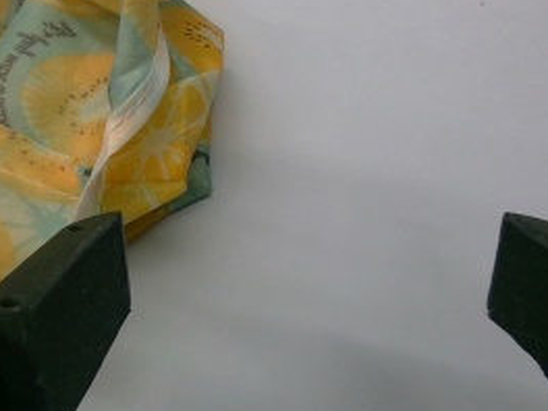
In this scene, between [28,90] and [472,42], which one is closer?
[28,90]

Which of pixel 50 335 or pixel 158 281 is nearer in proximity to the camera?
pixel 50 335

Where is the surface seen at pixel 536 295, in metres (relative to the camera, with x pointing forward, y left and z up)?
(0.085, -0.049, -0.017)

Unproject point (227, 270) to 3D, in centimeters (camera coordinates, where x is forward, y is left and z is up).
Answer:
(15.1, 1.6, -2.2)

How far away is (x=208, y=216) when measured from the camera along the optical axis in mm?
163

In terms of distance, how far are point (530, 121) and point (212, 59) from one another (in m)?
0.144

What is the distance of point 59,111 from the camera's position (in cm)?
13.7

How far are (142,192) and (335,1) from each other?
0.178m

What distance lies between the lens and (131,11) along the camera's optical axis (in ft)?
0.371

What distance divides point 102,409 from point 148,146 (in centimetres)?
7.5

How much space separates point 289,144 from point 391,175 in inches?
1.68

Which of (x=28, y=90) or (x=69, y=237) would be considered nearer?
(x=69, y=237)

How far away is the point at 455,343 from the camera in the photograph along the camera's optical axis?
14.1cm

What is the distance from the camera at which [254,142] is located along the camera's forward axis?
18.5 cm

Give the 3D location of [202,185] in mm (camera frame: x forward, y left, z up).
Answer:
(164, 26, 7)

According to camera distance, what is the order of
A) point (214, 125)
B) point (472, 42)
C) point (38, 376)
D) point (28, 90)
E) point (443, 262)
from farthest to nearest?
point (472, 42), point (214, 125), point (443, 262), point (28, 90), point (38, 376)

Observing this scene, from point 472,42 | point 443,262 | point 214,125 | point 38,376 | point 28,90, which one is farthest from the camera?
point 472,42

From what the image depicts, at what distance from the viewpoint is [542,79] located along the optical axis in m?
0.220

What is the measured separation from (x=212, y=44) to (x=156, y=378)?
0.113 m

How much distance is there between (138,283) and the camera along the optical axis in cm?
14.7

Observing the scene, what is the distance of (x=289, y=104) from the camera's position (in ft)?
0.654

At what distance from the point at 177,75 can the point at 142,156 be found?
0.091ft

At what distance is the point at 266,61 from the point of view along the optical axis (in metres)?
0.217
